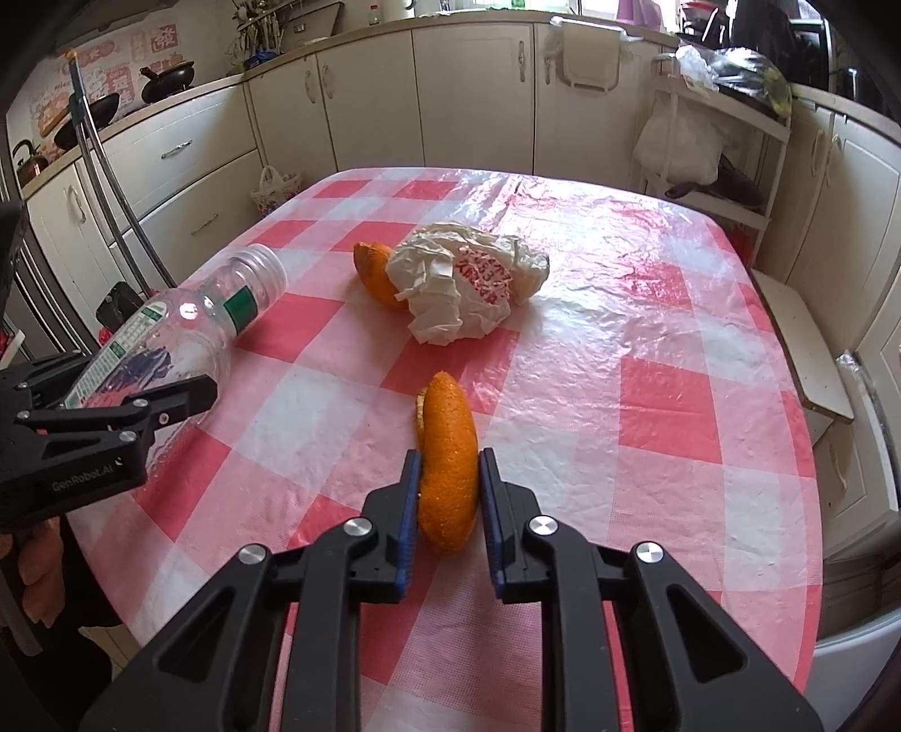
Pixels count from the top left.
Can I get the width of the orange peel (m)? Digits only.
0.019
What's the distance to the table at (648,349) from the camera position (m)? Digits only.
0.163
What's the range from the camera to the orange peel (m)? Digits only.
0.112
